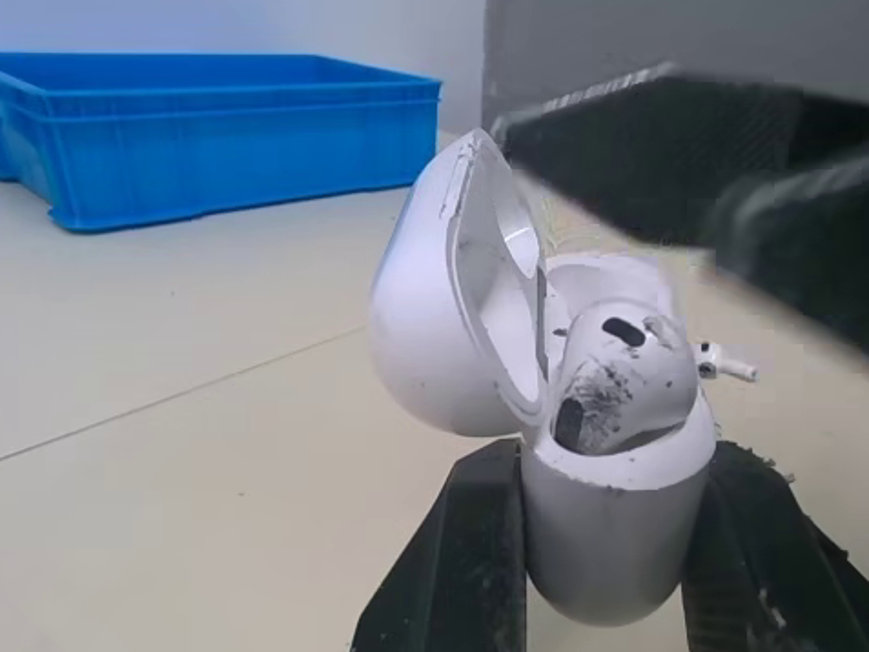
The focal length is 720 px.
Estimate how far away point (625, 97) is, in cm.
9.3
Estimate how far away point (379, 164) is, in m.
0.554
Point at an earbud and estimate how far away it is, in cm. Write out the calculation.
Position in the image: (627, 376)
Endpoints: (558, 374), (697, 381)
Apparent span = √((697 − 558)² + (381 − 374)²) = 139 px
True span ≈ 1.4 cm
Depth = focal length × true span / apparent span = 720 × 1.4 / 139 = 7.3 cm
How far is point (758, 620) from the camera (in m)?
0.062
